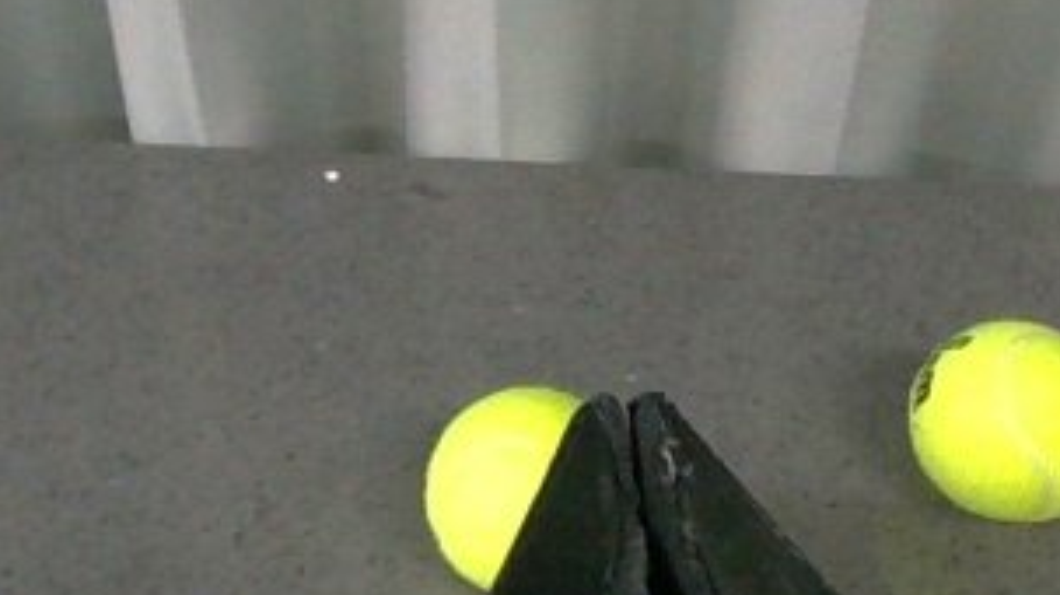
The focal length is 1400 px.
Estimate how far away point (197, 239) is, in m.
0.621
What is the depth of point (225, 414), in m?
0.531
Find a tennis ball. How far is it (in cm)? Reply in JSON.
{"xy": [1012, 404], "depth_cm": 46.4}
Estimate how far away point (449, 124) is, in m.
0.666
